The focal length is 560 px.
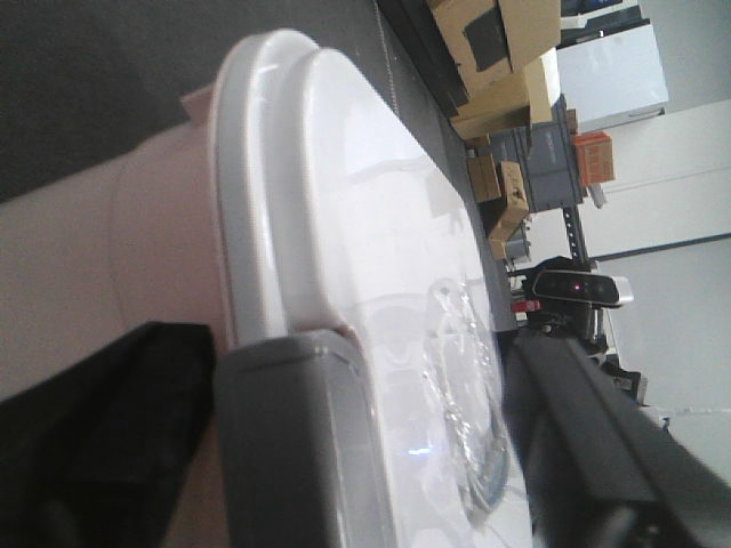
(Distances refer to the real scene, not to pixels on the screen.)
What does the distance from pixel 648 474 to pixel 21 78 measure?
0.280 meters

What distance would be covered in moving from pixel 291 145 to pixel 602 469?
0.072m

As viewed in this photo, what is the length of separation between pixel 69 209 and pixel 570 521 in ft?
0.388

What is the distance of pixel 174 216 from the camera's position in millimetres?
112

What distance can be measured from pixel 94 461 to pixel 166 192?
0.053m

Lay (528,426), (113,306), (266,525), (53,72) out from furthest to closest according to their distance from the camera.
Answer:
(53,72)
(113,306)
(528,426)
(266,525)

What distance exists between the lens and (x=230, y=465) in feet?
0.243

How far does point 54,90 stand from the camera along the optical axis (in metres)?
0.270

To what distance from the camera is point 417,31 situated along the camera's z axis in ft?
3.949

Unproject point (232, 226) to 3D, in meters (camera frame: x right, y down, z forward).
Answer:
(-0.022, -0.004, 0.101)

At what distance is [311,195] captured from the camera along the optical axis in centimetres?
10.4

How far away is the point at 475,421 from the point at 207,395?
0.100 m

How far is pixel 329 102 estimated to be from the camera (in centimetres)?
12.0

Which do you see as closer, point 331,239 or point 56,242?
point 331,239

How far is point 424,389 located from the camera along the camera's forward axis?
139mm

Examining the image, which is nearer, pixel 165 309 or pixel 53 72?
pixel 165 309

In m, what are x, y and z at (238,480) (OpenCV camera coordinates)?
(-0.015, 0.030, 0.073)

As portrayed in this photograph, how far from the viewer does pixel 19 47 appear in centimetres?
25.8

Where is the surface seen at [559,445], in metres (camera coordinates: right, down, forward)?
(0.029, 0.028, 0.081)

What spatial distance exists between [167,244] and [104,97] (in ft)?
0.740

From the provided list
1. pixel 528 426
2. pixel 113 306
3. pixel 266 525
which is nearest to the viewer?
pixel 266 525

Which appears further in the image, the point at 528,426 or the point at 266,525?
the point at 528,426

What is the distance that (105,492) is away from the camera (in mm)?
78
